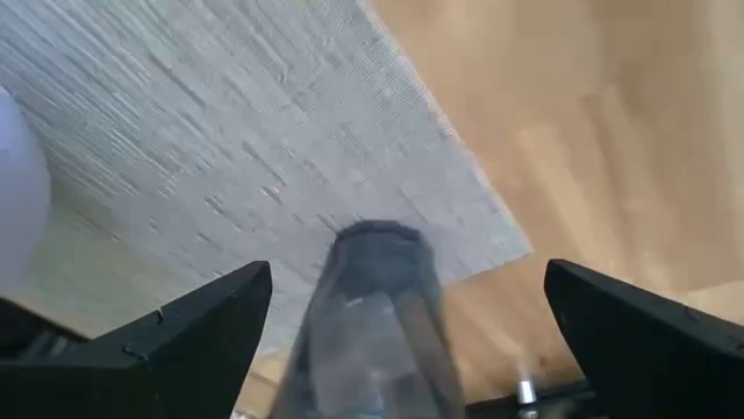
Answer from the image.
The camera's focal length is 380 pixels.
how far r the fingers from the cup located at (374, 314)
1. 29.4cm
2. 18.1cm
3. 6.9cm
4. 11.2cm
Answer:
3
